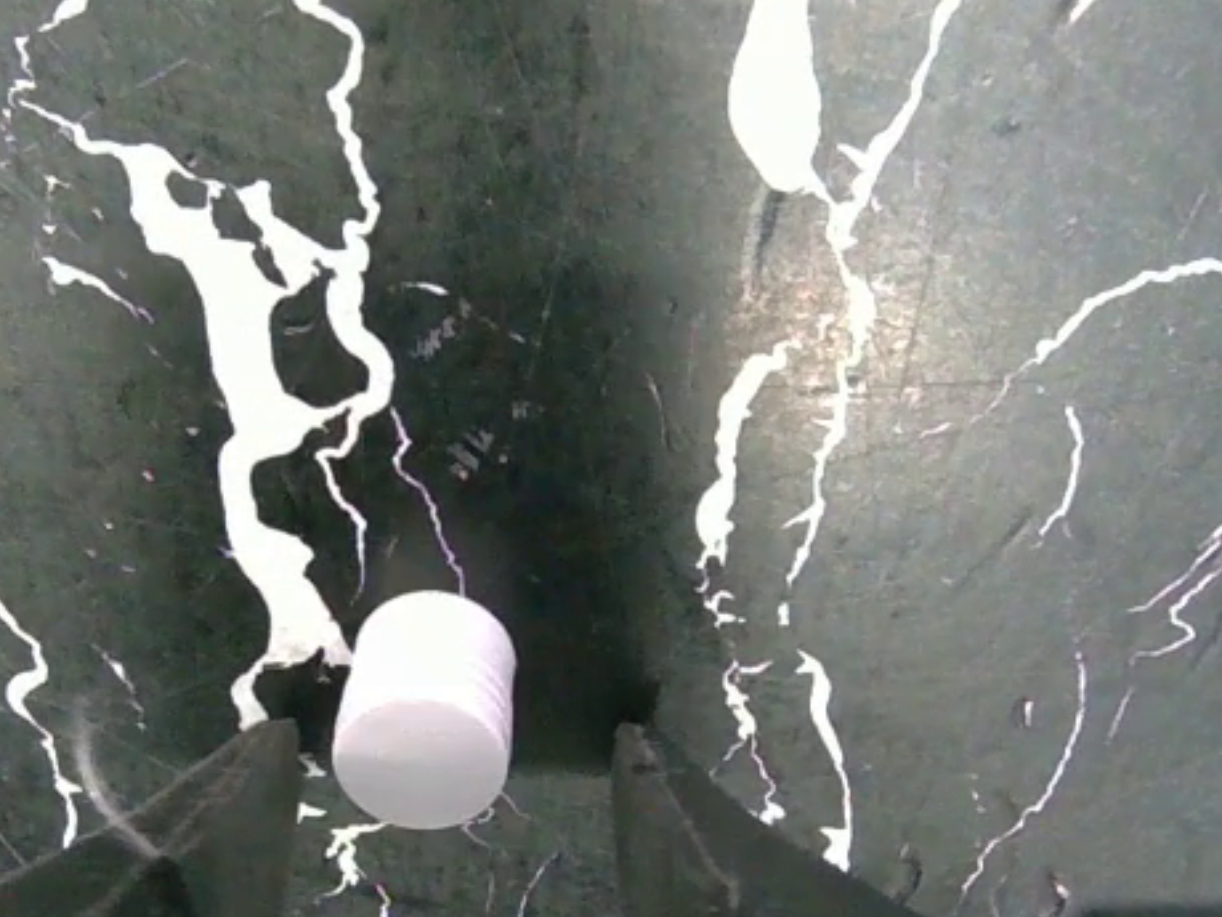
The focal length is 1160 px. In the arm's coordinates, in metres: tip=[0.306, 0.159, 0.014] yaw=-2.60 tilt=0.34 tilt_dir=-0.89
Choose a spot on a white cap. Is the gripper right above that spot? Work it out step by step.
White cap: pixel (426, 721)
Where the gripper would land: (448, 748)
Error right in the image ≈ -0.001 m
Error up in the image ≈ 0.017 m
Image right, in the arm's axes = (cos(yaw), sin(yaw)) = (cos(-2.60), sin(-2.60)) = (-0.857, -0.516)
Image up, in the arm's axes = (-sin(yaw), cos(yaw)) = (0.516, -0.857)
Move = error right × image right + error up × image up = -0.001 × (-0.857, -0.516) + 0.017 × (0.516, -0.857) = (0.010, -0.014) m
Target = tip + move = (0.306, 0.159) + (0.010, -0.014) = (0.316, 0.145) m
Distance to move = √(0.010² + (-0.014)²) = 0.017 m
Lined up (within 0.02 m)? 0.017 < 0.02, so yes
